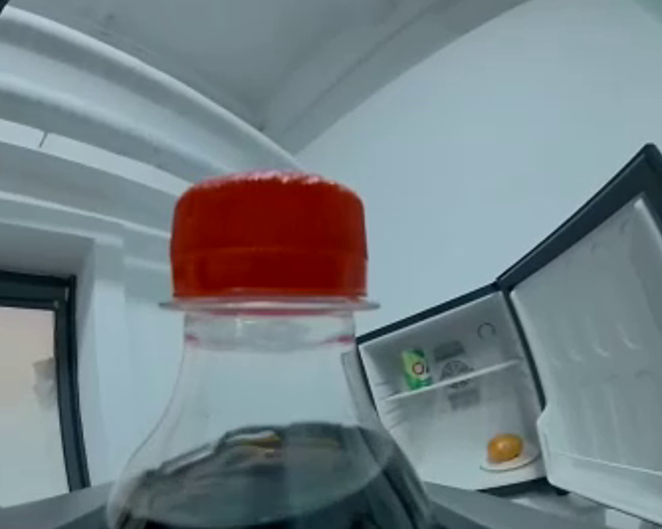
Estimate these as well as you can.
- How much distance separates the camera from point (129, 325)?
- 91.2 centimetres
- what is distance between point (32, 351) and point (421, 228)
- 155.0 centimetres
- In terms of depth, which comes first from the camera: point (421, 228) or point (153, 345)?
- Point (153, 345)
